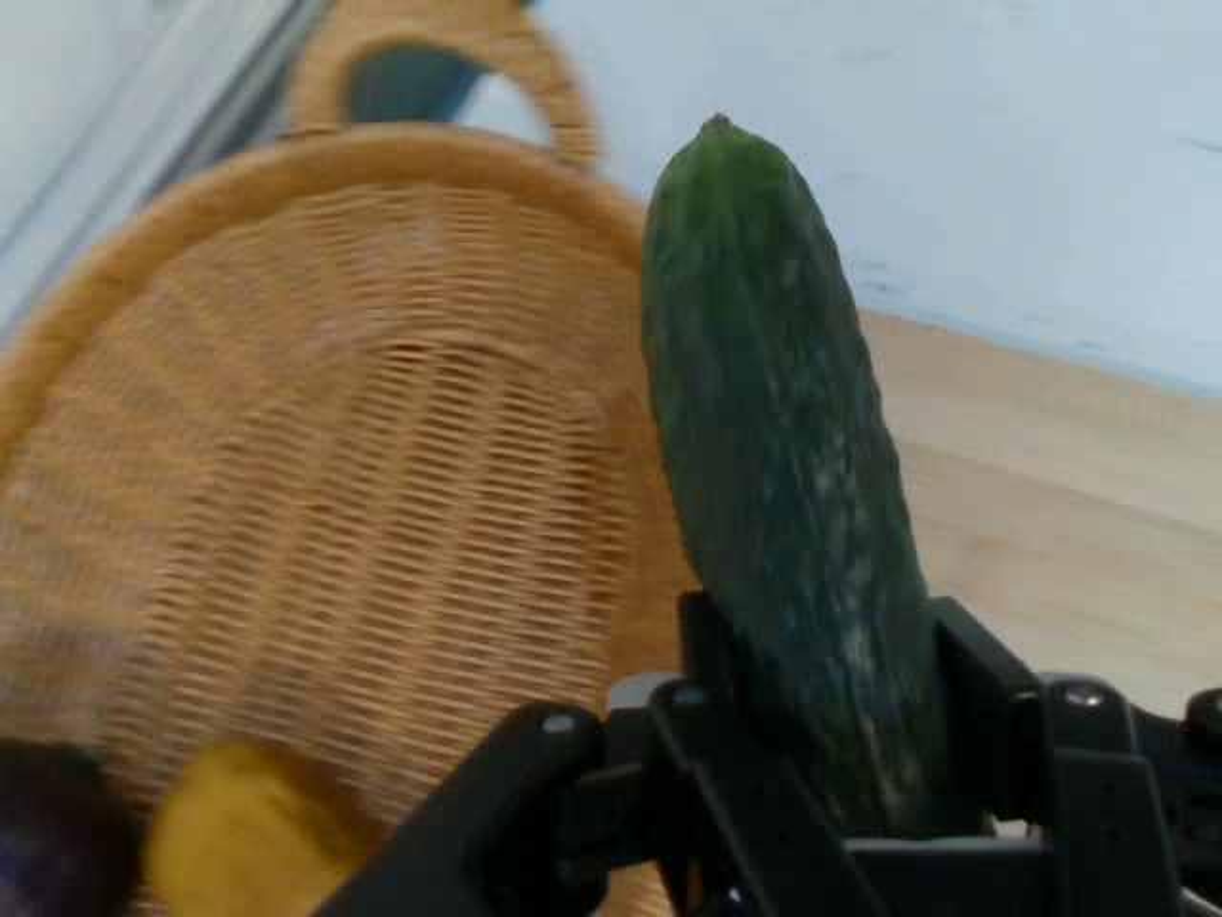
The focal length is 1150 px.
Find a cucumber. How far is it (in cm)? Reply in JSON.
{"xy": [778, 449], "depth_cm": 15.6}
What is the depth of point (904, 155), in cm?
46.2
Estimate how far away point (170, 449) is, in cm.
42.4
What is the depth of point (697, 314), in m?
0.16
